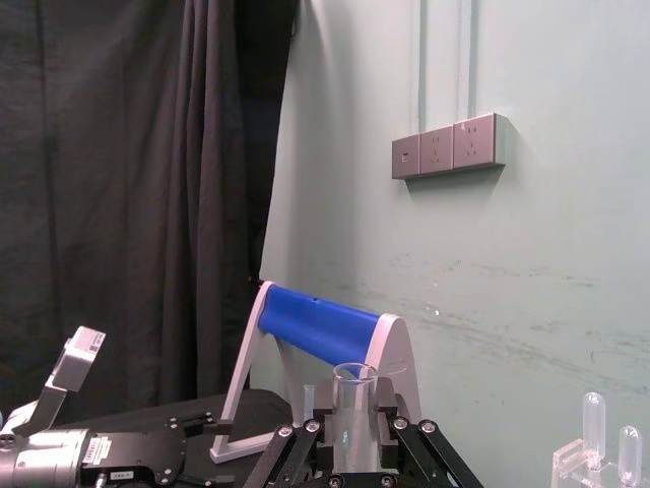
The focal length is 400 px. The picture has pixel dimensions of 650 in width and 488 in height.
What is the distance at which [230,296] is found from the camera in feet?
3.256

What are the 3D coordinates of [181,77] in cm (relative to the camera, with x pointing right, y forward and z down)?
(-40.6, 109.3, -47.5)

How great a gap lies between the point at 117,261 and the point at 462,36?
106.8 centimetres

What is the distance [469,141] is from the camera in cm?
72.4

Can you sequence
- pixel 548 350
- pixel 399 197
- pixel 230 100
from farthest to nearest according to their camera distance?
pixel 230 100
pixel 399 197
pixel 548 350

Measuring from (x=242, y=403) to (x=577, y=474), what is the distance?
2.104ft

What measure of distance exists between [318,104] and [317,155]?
15.8cm

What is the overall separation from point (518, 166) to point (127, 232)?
104.4cm

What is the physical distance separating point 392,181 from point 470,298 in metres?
0.341

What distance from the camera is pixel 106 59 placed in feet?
3.666

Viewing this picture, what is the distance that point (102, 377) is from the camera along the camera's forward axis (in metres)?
1.170

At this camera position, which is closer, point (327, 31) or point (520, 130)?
point (520, 130)

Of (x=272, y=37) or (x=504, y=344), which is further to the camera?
(x=272, y=37)

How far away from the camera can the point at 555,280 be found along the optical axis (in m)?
0.639

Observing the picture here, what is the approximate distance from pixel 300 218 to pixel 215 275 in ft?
1.441

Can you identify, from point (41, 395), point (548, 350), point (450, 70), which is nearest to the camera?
point (41, 395)

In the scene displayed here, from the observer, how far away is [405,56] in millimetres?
920

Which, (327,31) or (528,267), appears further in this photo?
(327,31)

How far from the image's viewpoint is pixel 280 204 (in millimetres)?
1453

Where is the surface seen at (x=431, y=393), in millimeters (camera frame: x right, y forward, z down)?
(219, 855, 308)

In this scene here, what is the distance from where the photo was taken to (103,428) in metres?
0.689

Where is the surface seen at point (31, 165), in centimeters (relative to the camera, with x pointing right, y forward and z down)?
(-79.9, 106.6, -22.9)

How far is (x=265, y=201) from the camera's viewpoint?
1.259 m
